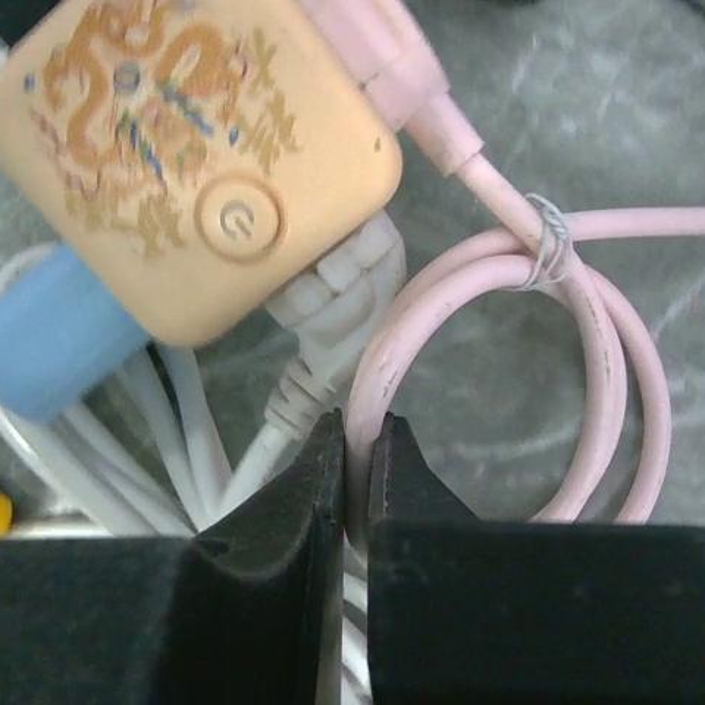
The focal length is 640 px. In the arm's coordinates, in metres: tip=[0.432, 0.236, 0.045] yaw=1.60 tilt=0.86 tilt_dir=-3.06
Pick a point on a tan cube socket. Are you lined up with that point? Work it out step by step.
Tan cube socket: pixel (188, 163)
Where the gripper would land if lowered straight down: (382, 413)
Error right in the picture ≈ -0.026 m
Error up in the picture ≈ 0.050 m
Picture right, in the arm's axes = (cos(yaw), sin(yaw)) = (cos(1.60), sin(1.60)) = (-0.029, 1.000)
Picture up, in the arm's axes = (-sin(yaw), cos(yaw)) = (-1.000, -0.029)
Move = error right * picture right + error up * picture up = -0.026 * (-0.029, 1.000) + 0.050 * (-1.000, -0.029) = (-0.049, -0.027) m
Target = tip + move = (0.432, 0.236) + (-0.049, -0.027) = (0.383, 0.209) m
Distance to move = sqrt((-0.049)^2 + (-0.027)^2) = 0.056 m
Lined up (within 0.02 m)? 0.056 >= 0.02, so no
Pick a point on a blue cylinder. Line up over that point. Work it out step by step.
Blue cylinder: pixel (46, 331)
Where the gripper would land if lowered straight down: (382, 413)
Error right in the picture ≈ -0.065 m
Error up in the picture ≈ 0.022 m
Picture right, in the arm's axes = (cos(yaw), sin(yaw)) = (cos(1.60), sin(1.60)) = (-0.029, 1.000)
Picture up, in the arm's axes = (-sin(yaw), cos(yaw)) = (-1.000, -0.029)
Move = error right * picture right + error up * picture up = -0.065 * (-0.029, 1.000) + 0.022 * (-1.000, -0.029) = (-0.020, -0.066) m
Target = tip + move = (0.432, 0.236) + (-0.020, -0.066) = (0.412, 0.170) m
Distance to move = sqrt((-0.020)^2 + (-0.066)^2) = 0.069 m
Already lined up (within 0.02 m)? 0.069 >= 0.02, so no
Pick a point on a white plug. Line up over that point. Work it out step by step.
White plug: pixel (341, 294)
Where the gripper would land if lowered straight down: (382, 413)
Error right in the picture ≈ -0.003 m
Error up in the picture ≈ 0.029 m
Picture right, in the arm's axes = (cos(yaw), sin(yaw)) = (cos(1.60), sin(1.60)) = (-0.029, 1.000)
Picture up, in the arm's axes = (-sin(yaw), cos(yaw)) = (-1.000, -0.029)
Move = error right * picture right + error up * picture up = -0.003 * (-0.029, 1.000) + 0.029 * (-1.000, -0.029) = (-0.029, -0.004) m
Target = tip + move = (0.432, 0.236) + (-0.029, -0.004) = (0.403, 0.232) m
Distance to move = sqrt((-0.029)^2 + (-0.004)^2) = 0.029 m
Already lined up (within 0.02 m)? 0.029 >= 0.02, so no
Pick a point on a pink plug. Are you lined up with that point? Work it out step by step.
Pink plug: pixel (395, 50)
Where the gripper would land if lowered straight down: (382, 413)
Error right in the picture ≈ 0.008 m
Error up in the picture ≈ 0.071 m
Picture right, in the arm's axes = (cos(yaw), sin(yaw)) = (cos(1.60), sin(1.60)) = (-0.029, 1.000)
Picture up, in the arm's axes = (-sin(yaw), cos(yaw)) = (-1.000, -0.029)
Move = error right * picture right + error up * picture up = 0.008 * (-0.029, 1.000) + 0.071 * (-1.000, -0.029) = (-0.071, 0.006) m
Target = tip + move = (0.432, 0.236) + (-0.071, 0.006) = (0.361, 0.242) m
Distance to move = sqrt((-0.071)^2 + 0.006^2) = 0.071 m
Lined up (within 0.02 m)? 0.071 >= 0.02, so no
